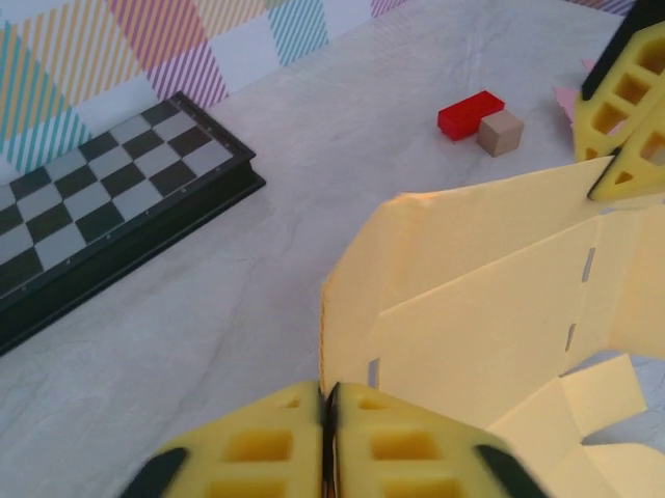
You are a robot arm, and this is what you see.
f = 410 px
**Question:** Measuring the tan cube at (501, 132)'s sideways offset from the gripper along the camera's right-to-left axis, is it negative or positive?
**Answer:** Negative.

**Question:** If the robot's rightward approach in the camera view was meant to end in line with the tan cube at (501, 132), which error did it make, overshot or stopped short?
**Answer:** Stopped short.

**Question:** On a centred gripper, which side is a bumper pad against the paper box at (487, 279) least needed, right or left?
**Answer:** Left.

